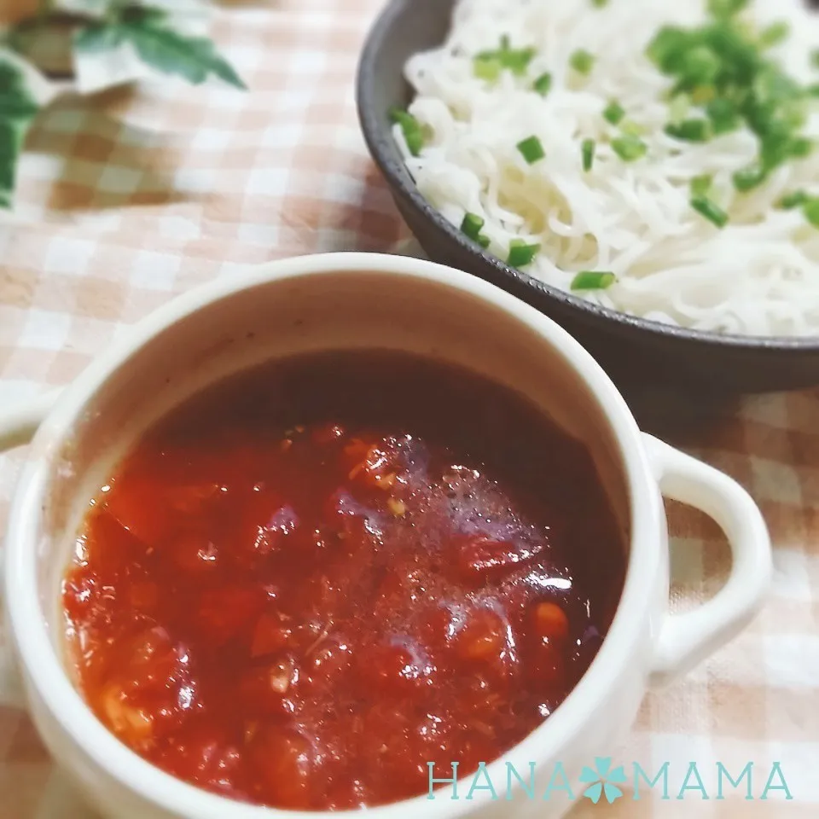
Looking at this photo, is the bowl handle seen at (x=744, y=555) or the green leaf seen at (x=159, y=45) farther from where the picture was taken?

green leaf

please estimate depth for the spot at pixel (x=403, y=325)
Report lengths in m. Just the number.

0.279

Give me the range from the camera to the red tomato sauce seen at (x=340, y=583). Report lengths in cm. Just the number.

25.1

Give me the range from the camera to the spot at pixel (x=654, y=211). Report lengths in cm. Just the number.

34.8

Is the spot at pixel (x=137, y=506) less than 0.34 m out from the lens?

Yep

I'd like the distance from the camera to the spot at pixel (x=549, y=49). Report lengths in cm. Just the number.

39.2

